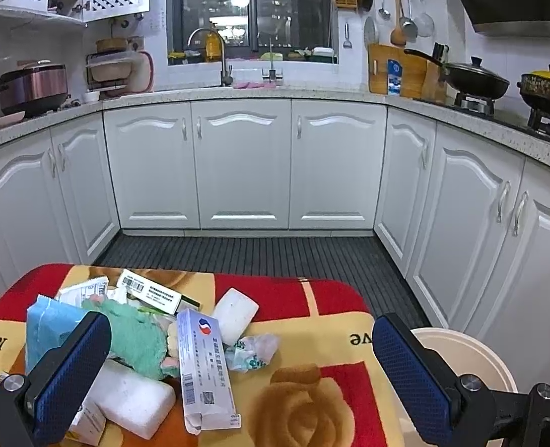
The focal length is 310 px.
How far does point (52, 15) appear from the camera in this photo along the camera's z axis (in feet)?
2.974

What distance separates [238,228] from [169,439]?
54.45 inches

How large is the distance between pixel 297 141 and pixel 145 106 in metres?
0.731

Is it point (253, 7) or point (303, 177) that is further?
point (253, 7)

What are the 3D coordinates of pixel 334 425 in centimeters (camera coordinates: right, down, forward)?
(6.3, 19.1, 24.9)

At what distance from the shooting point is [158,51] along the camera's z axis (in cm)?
164.2

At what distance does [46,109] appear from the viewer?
0.956m

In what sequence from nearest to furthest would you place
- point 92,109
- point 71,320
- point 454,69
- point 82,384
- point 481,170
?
point 82,384 < point 71,320 < point 481,170 < point 454,69 < point 92,109

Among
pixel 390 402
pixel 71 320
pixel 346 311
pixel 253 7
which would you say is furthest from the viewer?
pixel 253 7

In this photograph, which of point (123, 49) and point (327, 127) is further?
point (123, 49)

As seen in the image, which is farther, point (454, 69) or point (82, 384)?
point (454, 69)

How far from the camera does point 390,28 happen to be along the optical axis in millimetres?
1404

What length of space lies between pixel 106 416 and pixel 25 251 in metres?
0.857

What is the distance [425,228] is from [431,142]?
312 mm

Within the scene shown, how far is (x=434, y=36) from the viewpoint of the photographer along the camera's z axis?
1383 millimetres

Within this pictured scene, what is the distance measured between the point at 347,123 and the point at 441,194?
1.995 feet

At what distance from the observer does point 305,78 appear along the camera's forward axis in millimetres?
1761

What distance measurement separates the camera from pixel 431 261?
1.018 meters

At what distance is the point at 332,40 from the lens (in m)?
1.735

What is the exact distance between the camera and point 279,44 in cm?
180.3

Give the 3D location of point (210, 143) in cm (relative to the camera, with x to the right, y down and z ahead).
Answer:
(-29.5, -37.1, 139.2)

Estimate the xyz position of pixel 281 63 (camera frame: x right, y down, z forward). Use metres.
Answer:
(0.063, -0.966, 1.715)

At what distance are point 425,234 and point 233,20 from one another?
1718mm
